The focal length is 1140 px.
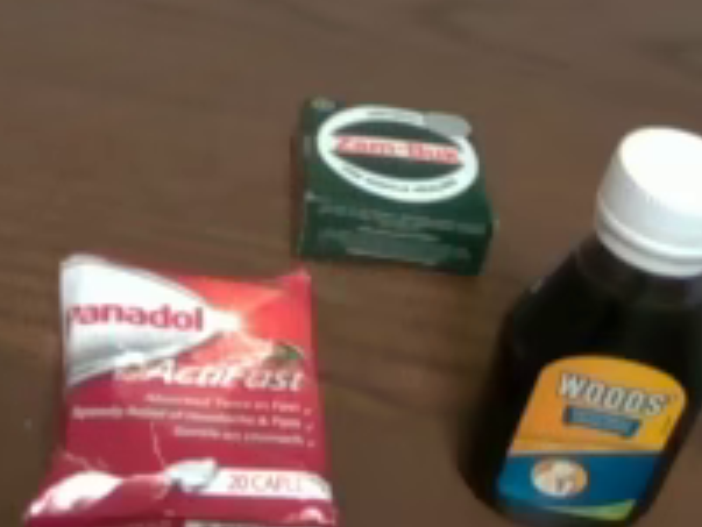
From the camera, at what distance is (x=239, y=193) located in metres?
0.40

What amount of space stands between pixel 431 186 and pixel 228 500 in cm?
15.0

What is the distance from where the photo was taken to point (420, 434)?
329mm

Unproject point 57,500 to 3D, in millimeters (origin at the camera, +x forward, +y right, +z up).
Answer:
(251, -64, -51)

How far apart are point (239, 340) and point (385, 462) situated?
0.06 metres

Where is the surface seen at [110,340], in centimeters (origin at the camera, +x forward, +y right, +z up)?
(28.2, -6.0, -1.8)

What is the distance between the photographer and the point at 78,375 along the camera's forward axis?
27.2 centimetres

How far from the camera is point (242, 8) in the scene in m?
0.50

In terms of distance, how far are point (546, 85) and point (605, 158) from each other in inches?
2.11

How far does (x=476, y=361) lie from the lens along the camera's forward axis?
355 millimetres

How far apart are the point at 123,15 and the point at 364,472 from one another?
253 mm

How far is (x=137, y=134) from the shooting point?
416 mm

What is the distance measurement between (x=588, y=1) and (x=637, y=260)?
0.34m

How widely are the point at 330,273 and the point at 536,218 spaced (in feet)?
0.29

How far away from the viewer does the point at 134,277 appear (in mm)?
302

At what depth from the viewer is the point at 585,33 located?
1.754ft

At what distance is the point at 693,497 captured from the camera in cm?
32.9

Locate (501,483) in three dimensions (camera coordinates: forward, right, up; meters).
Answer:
(0.303, 0.038, -0.056)
